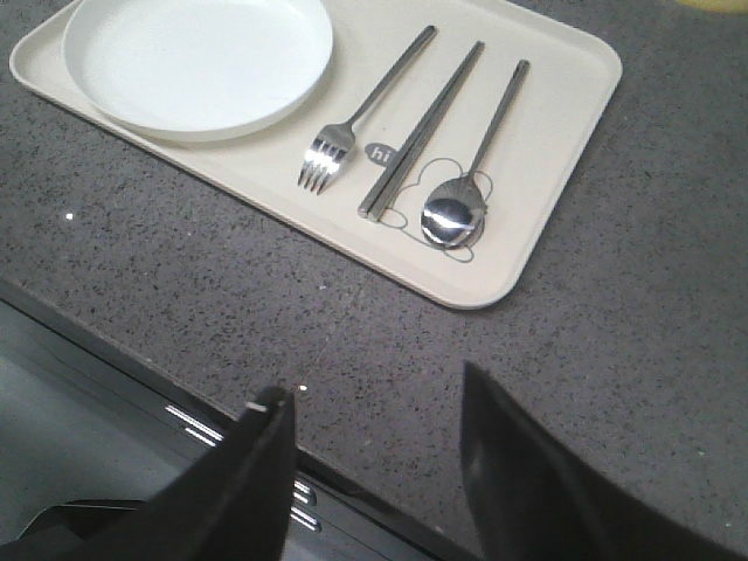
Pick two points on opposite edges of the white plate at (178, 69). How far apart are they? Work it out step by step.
Actual span ≈ 17.0 cm
Opposite edges: (68, 70), (323, 70)
Span in the image = 323 − 68 = 255 px
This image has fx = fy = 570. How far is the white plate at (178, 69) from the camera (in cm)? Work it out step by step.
Distance from the camera = focal length × actual span / span in the image = 570 × 17.0 / 255 = 38.0 cm
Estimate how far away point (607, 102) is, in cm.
41.5
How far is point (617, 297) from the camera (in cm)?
34.7
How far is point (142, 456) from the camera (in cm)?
101.2
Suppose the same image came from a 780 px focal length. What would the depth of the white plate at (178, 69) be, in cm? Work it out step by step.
Distance from the camera = focal length × actual span / span in the image = 780 × 17.0 / 255 = 52.0 cm
